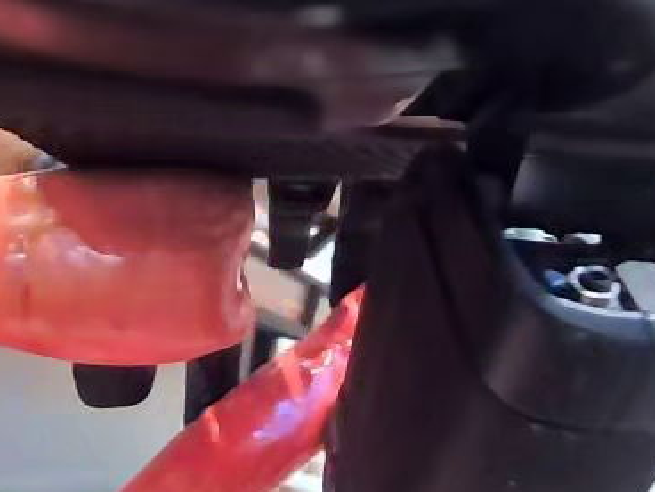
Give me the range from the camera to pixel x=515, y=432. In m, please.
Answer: 0.052
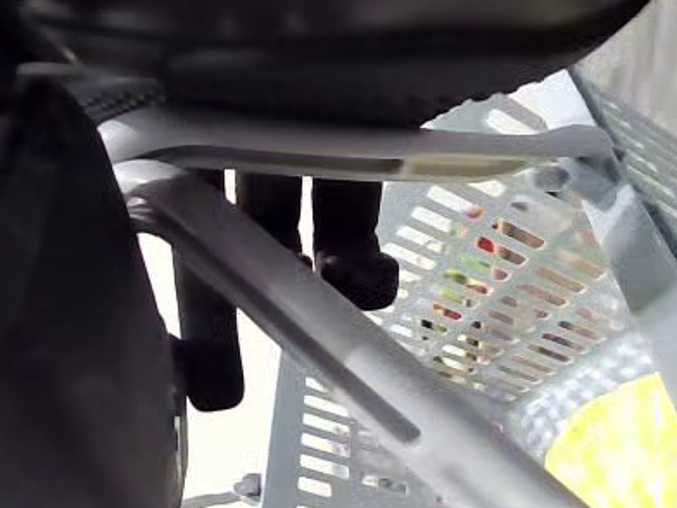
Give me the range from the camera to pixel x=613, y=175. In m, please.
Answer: 0.141
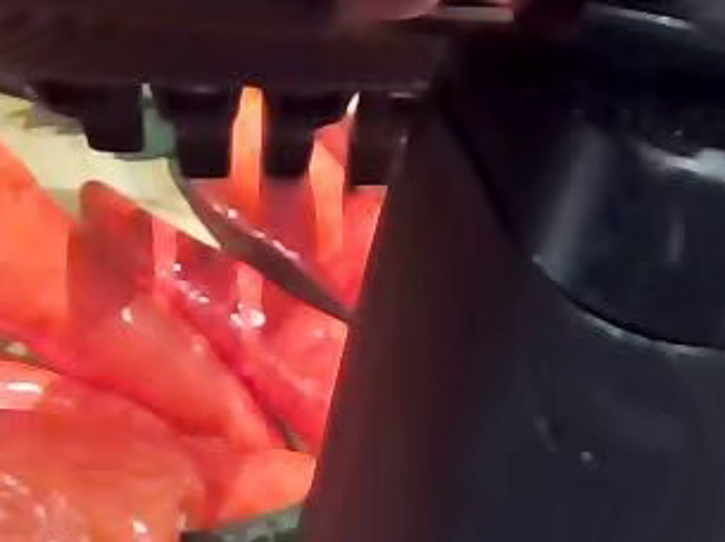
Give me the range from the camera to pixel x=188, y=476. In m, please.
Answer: 0.125
